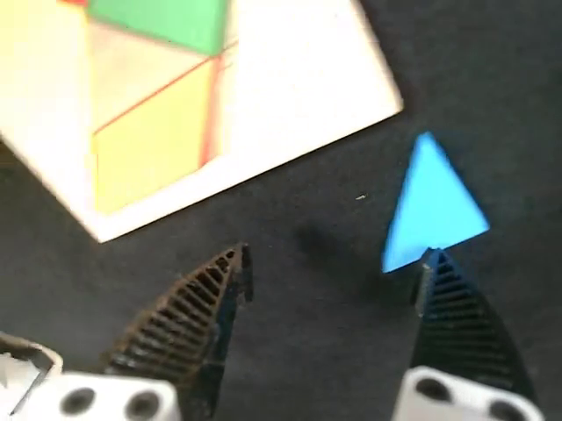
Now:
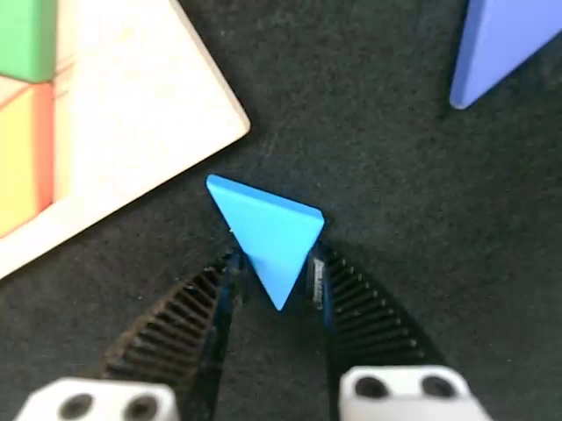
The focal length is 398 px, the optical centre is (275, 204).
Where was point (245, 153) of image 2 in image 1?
[391, 126]
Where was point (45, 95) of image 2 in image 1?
[219, 66]
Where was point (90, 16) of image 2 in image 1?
out of view
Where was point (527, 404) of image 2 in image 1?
out of view
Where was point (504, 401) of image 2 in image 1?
out of view
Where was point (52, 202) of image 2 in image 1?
[211, 158]
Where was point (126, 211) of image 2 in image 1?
[270, 171]
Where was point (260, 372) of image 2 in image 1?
[367, 323]
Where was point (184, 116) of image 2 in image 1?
[340, 89]
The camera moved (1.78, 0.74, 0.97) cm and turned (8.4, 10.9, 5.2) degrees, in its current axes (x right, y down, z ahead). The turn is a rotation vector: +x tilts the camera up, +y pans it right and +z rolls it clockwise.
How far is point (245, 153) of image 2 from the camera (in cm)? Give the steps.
Match in image 1: (391, 126)
Lens distortion: small
Without the rotation = (391, 126) rotated by (-8.4, -10.9, -5.2) degrees = (306, 181)
Shift in x = 306 - 245 = 61 px
Pixels from centre = 306 - 275 = 31 px
Depth = (focal length × move right - pixels from centre × move ahead) / shift = (398 × 1.78 - 31 × 0.97) / 61 = (708.44 - 30.07) / 61 = 678.37 / 61 = 11.1 cm
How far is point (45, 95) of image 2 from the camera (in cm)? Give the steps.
Match in image 1: (219, 66)
Lens distortion: small
Without the rotation = (219, 66) rotated by (-8.4, -10.9, -5.2) degrees = (132, 133)
Shift in x = 132 - 45 = 87 px
Pixels from centre = 132 - 275 = -143 px
Depth = (focal length × move right - pixels from centre × move ahead) / shift = (398 × 1.78 - (-143) × 0.97) / 87 = (708.44 - (-138.71)) / 87 = 847.15 / 87 = 9.7 cm
